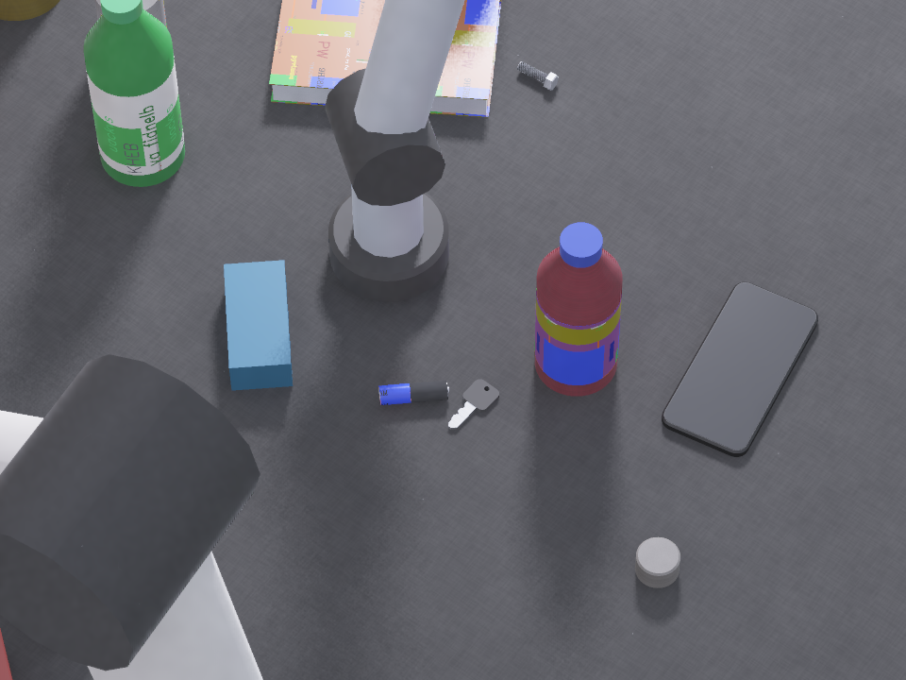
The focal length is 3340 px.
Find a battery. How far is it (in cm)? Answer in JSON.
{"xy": [413, 392], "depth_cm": 244.1}
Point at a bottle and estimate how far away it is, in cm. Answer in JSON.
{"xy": [578, 314], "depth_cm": 236.3}
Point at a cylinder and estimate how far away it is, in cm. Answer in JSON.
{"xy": [657, 562], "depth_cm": 235.3}
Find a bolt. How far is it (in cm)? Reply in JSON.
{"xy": [539, 76], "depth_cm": 260.6}
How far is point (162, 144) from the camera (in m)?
2.528
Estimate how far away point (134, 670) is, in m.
1.593
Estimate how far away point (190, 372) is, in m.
2.467
